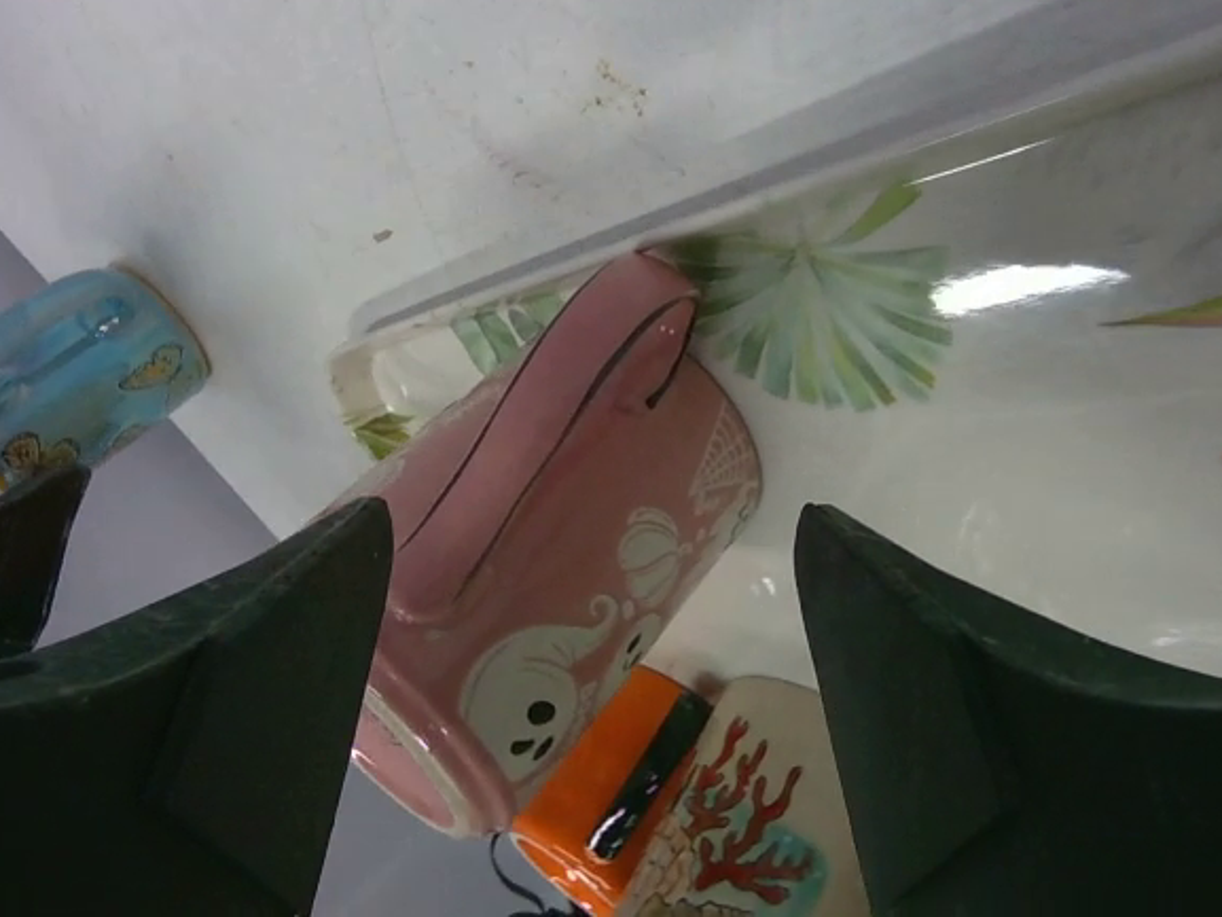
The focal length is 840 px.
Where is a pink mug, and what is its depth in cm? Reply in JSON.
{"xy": [574, 494], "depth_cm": 18.9}
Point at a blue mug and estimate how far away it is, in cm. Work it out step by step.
Location: (79, 367)
Endpoints: (15, 305), (115, 450)
Span in pixels = sqrt((115 - 15)^2 + (450 - 305)^2) = 176 px
Real span: about 8.9 cm
Depth = focal length * real span / span in pixels = 840 * 8.9 / 176 = 42.5 cm
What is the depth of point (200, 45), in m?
0.279
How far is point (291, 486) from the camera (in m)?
0.530
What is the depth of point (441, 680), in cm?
16.8
